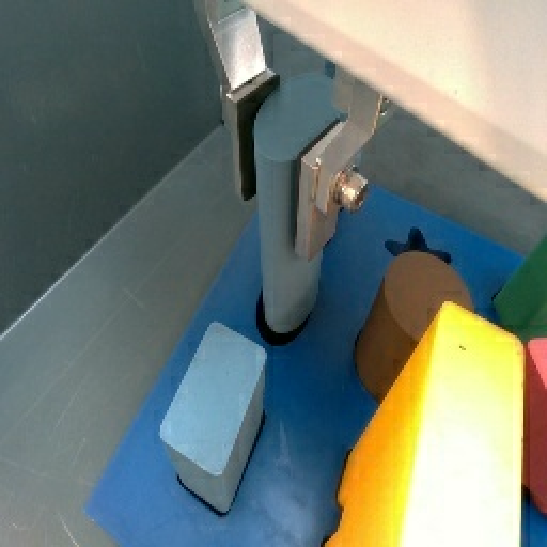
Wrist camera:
- depth of the board at column 321, row 409: 0.18 m
- depth of the spot at pixel column 304, row 77: 0.14 m
- depth of the spot at pixel column 176, row 449: 0.11 m
- depth of the spot at pixel column 342, row 353: 0.19 m
- depth of the spot at pixel column 71, row 240: 0.26 m
